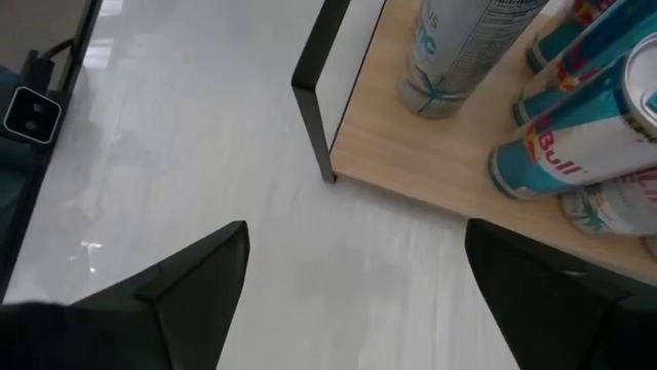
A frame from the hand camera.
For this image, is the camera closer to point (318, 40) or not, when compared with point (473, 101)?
yep
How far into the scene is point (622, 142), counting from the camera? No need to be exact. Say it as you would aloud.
fourteen centimetres
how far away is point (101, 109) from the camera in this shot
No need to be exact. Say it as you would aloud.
thirty-five centimetres
